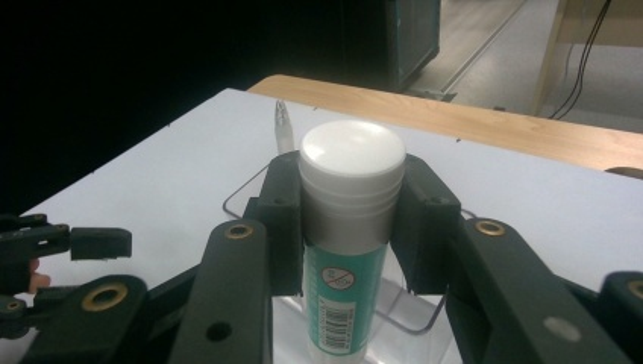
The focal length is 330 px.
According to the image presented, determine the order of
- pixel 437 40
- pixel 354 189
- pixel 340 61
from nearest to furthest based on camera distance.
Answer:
1. pixel 354 189
2. pixel 340 61
3. pixel 437 40

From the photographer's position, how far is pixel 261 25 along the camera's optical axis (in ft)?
3.37

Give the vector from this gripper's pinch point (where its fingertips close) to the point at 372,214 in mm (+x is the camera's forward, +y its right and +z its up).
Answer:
(-26, 5, -2)

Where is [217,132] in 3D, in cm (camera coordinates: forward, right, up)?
(47.0, -14.7, 7.0)

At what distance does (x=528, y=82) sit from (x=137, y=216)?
1.94 m

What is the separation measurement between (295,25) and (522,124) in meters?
0.95

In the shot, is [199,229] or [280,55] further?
[280,55]

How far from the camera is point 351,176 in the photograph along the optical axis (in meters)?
0.08

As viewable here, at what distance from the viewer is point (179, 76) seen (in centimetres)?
84.4

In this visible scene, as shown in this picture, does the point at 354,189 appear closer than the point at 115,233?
Yes

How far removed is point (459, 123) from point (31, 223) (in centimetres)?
43.5

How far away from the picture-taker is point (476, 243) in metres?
0.07

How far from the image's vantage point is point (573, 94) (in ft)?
4.97

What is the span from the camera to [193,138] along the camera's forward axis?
0.47 m

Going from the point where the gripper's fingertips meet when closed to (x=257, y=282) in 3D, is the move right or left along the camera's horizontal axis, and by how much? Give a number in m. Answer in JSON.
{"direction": "left", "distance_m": 0.020}

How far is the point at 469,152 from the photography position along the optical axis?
1.114 feet

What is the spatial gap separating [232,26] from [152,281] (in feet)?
2.79

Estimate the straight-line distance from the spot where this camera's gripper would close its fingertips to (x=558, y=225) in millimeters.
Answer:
232

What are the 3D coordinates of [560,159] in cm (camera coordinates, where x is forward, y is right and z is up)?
(33.6, 24.6, 2.2)

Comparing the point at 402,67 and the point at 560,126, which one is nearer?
the point at 560,126

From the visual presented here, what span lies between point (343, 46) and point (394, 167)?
4.720ft

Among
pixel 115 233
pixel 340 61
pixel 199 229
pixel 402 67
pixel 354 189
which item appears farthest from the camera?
pixel 402 67

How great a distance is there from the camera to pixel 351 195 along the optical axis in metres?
0.08

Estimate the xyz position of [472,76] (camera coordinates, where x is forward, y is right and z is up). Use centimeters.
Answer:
(185.3, 85.5, 59.4)

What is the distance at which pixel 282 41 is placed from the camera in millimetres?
1113

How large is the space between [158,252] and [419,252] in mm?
301

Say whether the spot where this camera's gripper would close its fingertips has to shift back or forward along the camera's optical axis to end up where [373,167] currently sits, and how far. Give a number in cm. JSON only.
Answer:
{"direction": "back", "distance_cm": 3.1}
